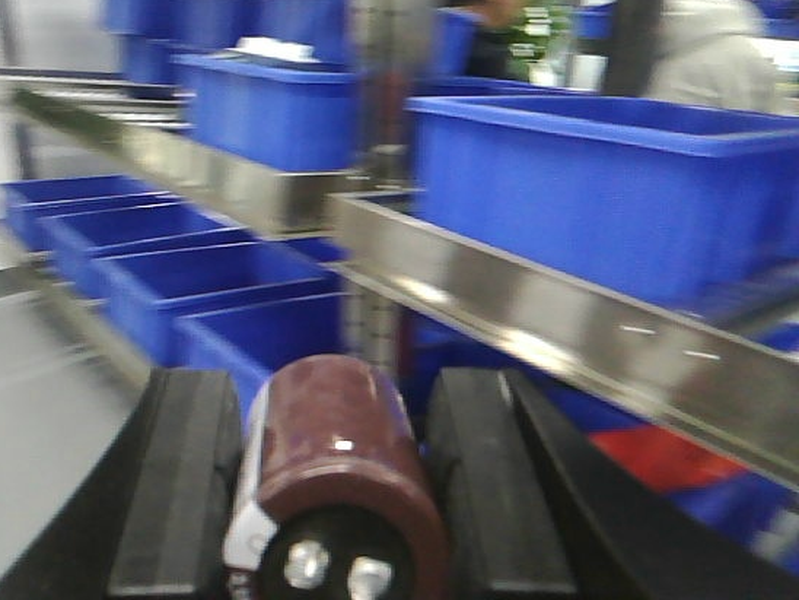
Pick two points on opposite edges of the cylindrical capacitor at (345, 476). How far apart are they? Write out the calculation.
True size ≈ 2.5 cm
Edges: (239, 476), (425, 476)
Size in the image = 425 - 239 = 186 px
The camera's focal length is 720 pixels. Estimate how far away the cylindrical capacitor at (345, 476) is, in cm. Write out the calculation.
Depth = focal length * true size / size in the image = 720 * 2.5 / 186 = 9.7 cm
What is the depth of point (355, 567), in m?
0.09
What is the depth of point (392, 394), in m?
0.13
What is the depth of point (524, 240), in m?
0.80
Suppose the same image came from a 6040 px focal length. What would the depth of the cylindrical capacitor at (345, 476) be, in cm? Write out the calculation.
Depth = focal length * true size / size in the image = 6040 * 2.5 / 186 = 81.2 cm
